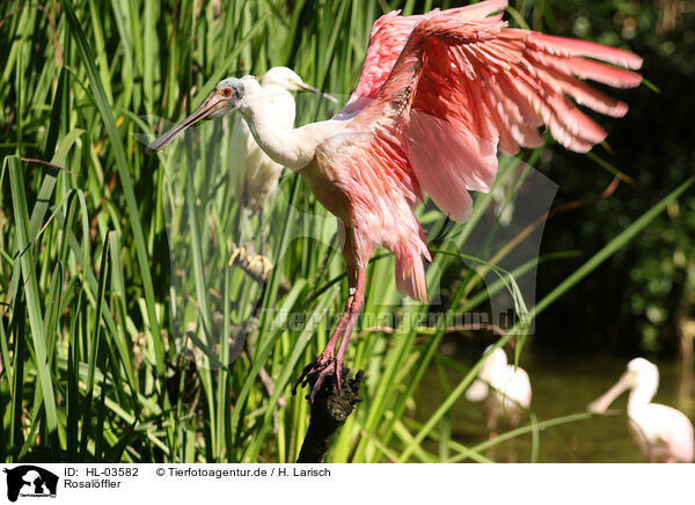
Operator: Work out how far the blurred pink bird in background seen at [650, 417] is from the camera's viewpoint. In m, please.
Robot: 3.77 metres
